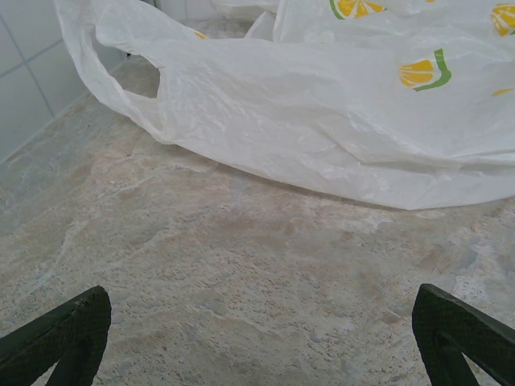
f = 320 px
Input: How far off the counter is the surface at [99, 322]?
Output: 5.5 cm.
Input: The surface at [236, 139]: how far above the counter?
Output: 3.3 cm.
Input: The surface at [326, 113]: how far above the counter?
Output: 5.5 cm.
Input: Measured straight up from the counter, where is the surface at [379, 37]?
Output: 4.1 cm.
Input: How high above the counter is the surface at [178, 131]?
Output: 3.5 cm.
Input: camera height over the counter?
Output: 14.3 cm.
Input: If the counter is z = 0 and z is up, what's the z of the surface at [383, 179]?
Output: 2.0 cm.
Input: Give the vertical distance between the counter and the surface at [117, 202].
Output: 0.0 cm.
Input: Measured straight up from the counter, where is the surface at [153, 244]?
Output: 0.0 cm.
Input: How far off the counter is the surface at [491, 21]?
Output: 5.8 cm.
